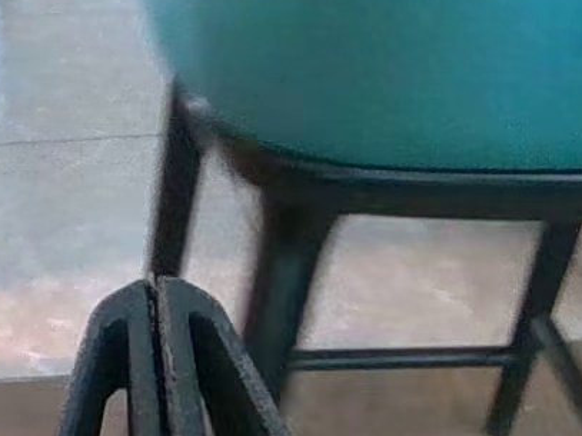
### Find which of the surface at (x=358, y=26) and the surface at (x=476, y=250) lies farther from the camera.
The surface at (x=476, y=250).

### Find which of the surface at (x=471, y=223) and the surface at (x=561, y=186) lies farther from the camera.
The surface at (x=471, y=223).

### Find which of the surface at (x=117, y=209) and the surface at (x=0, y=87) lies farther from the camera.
The surface at (x=0, y=87).

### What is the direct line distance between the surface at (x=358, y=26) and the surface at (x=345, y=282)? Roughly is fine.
0.9 m.

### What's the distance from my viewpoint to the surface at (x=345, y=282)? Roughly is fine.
1.3 m.

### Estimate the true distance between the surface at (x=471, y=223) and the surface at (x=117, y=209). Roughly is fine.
0.5 m.

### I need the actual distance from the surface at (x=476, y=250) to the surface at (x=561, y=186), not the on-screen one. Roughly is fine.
0.9 m.

